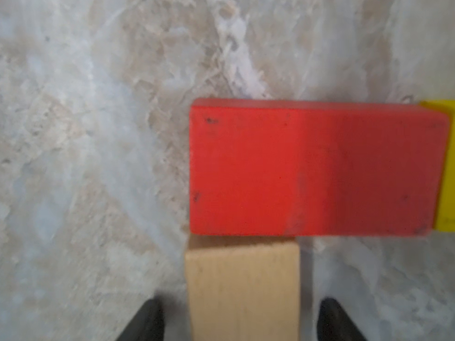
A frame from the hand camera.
<question>I want to touch the peach block at [241, 294]. How should I move, in my own frame, in millimetres?</question>
<answer>Roughly 1 mm left, 19 mm up and 8 mm back.</answer>
